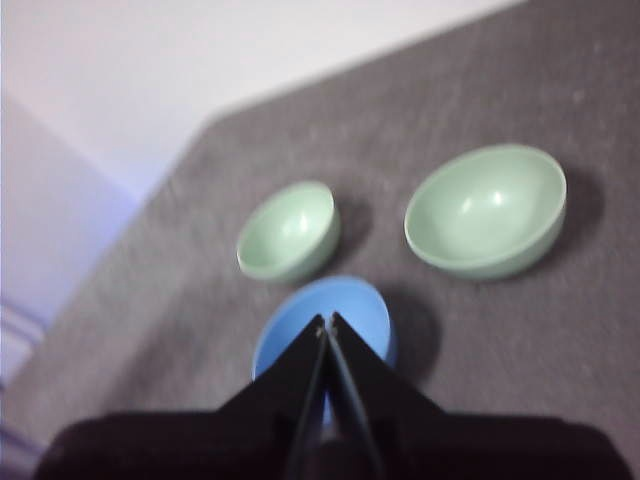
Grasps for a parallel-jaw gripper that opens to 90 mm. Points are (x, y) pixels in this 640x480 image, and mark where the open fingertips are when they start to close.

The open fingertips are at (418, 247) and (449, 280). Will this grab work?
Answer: No

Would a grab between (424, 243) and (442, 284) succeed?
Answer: No

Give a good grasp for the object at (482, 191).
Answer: [[414, 281], [454, 246]]

